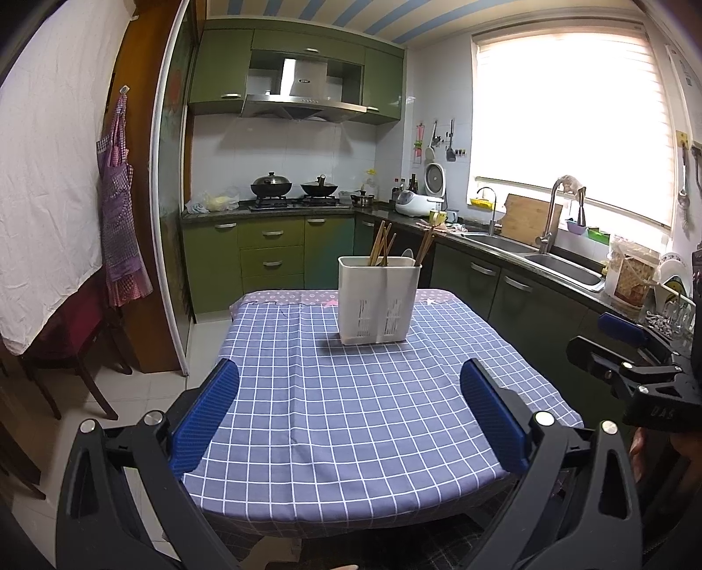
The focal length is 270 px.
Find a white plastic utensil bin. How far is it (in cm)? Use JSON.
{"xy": [376, 297], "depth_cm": 47.1}
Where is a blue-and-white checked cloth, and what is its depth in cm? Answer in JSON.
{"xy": [334, 438], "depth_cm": 30.4}
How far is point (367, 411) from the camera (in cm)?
35.1
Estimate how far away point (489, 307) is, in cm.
101.4
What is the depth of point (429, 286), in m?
1.366
